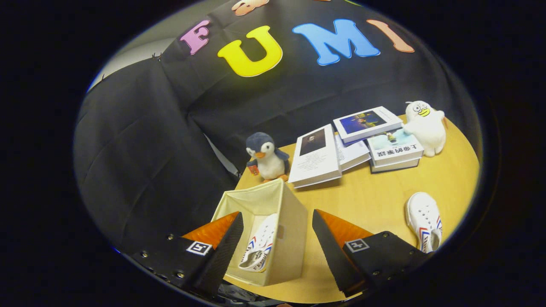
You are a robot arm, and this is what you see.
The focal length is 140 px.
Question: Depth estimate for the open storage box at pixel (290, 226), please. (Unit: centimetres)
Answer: 25.2

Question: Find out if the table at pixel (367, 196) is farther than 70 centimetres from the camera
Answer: no

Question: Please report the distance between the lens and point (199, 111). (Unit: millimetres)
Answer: 868

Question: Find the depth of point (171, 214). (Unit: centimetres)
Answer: 64.6

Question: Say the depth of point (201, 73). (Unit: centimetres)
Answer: 66.5

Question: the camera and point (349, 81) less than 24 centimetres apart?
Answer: no

